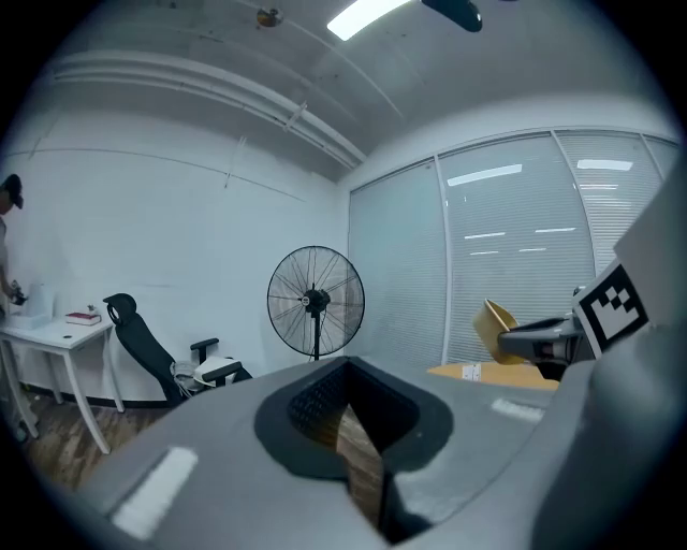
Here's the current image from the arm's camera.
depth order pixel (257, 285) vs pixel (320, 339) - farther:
pixel (257, 285)
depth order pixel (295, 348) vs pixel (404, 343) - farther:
pixel (404, 343)
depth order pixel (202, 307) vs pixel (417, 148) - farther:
pixel (417, 148)
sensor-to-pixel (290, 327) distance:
41.5 inches
